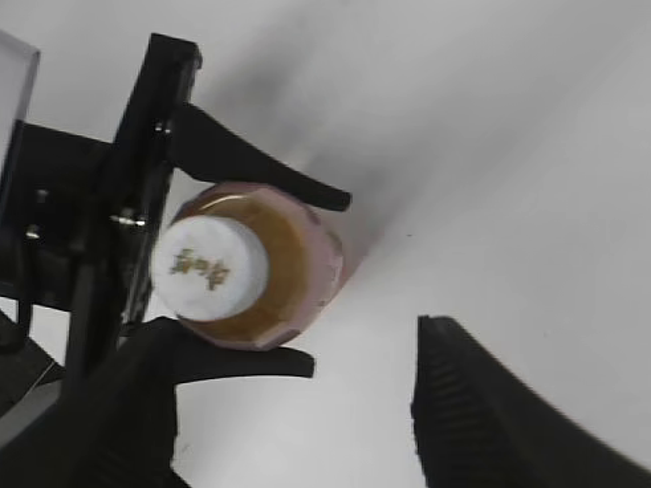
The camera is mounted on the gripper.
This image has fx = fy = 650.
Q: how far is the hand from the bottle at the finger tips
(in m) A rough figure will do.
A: 0.06
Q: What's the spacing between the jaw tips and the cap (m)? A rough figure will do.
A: 0.06
